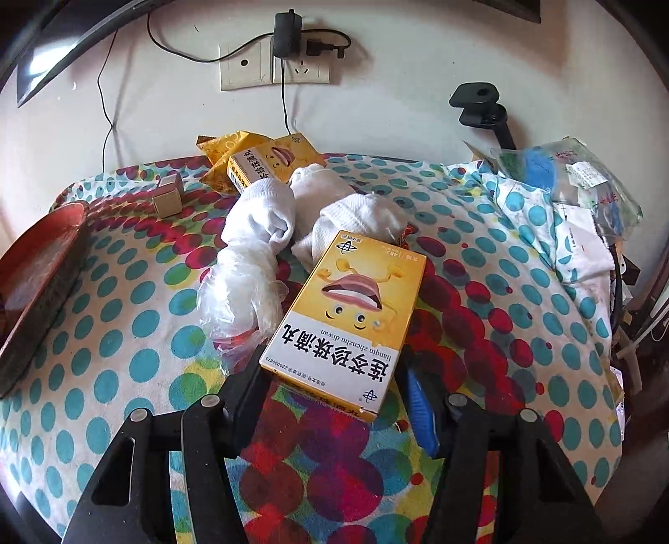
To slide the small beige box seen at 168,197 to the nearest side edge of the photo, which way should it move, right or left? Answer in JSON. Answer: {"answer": "left"}
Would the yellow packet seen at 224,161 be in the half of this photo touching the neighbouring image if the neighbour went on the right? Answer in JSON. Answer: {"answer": "no"}
